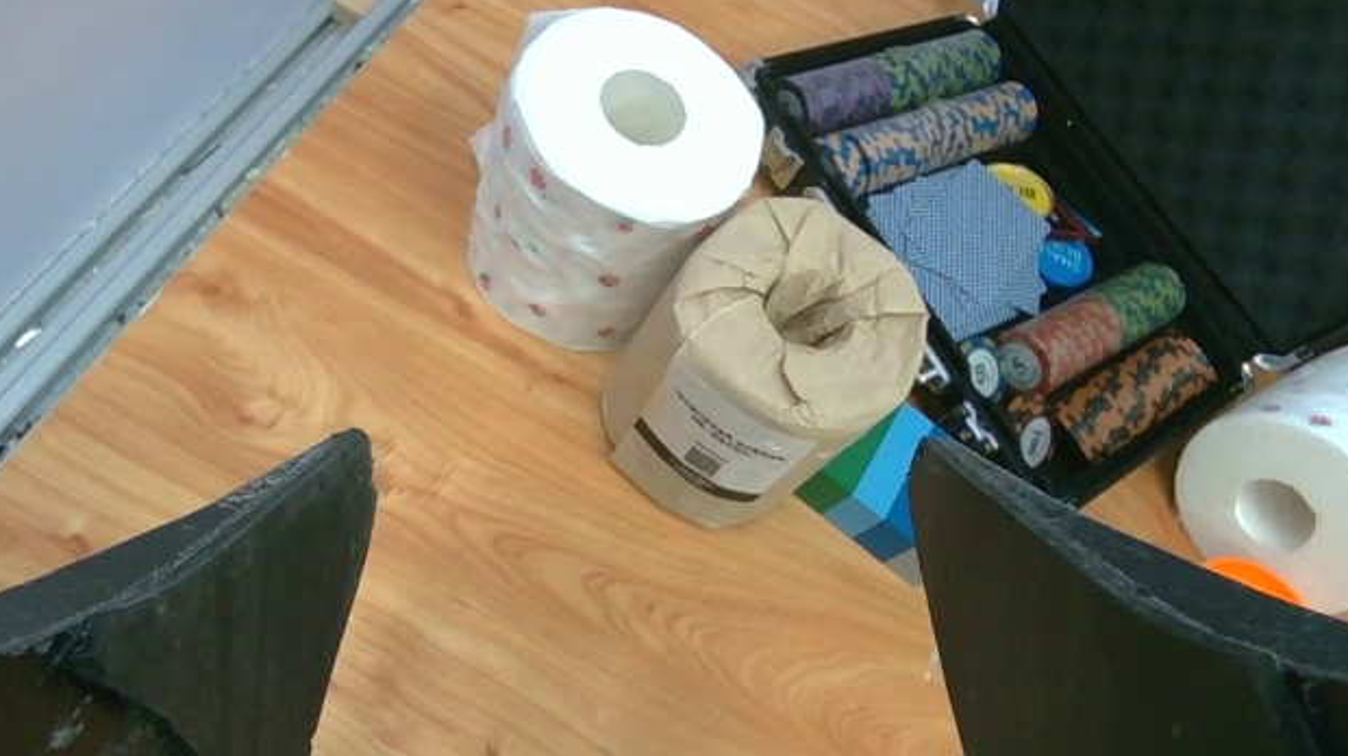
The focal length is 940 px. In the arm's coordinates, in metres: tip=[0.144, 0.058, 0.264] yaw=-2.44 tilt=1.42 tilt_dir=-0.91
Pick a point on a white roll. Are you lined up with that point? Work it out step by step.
White roll: pixel (614, 177)
Going straight down, the gripper lands at: (440, 711)
Offset right in the picture ≈ 0.030 m
Offset up in the picture ≈ 0.180 m
Picture right, in the arm's axes = (cos(yaw), sin(yaw)) = (cos(-2.44), sin(-2.44)) = (-0.764, -0.645)
Picture up, in the arm's axes = (-sin(yaw), cos(yaw)) = (0.645, -0.764)
Move = offset right · picture right + offset up · picture up = 0.030 · (-0.764, -0.645) + 0.180 · (0.645, -0.764) = (0.093, -0.157) m
New position = tip + move = (0.144, 0.058) + (0.093, -0.157) = (0.237, -0.099) m
Length of the move = √(0.093² + (-0.157)²) = 0.182 m
Lined up (within 0.02 m)? 0.182 ≥ 0.02, so no
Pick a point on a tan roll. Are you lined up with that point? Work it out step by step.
Tan roll: pixel (770, 361)
Going straight down, the gripper lands at: (440, 711)
Offset right in the picture ≈ 0.092 m
Offset up in the picture ≈ 0.109 m
Picture right, in the arm's axes = (cos(yaw), sin(yaw)) = (cos(-2.44), sin(-2.44)) = (-0.764, -0.645)
Picture up, in the arm's axes = (-sin(yaw), cos(yaw)) = (0.645, -0.764)
Move = offset right · picture right + offset up · picture up = 0.092 · (-0.764, -0.645) + 0.109 · (0.645, -0.764) = (0.000, -0.143) m
New position = tip + move = (0.144, 0.058) + (0.000, -0.143) = (0.144, -0.085) m
Length of the move = √(0.000² + (-0.143)²) = 0.143 m
Lined up (within 0.02 m)? 0.143 ≥ 0.02, so no
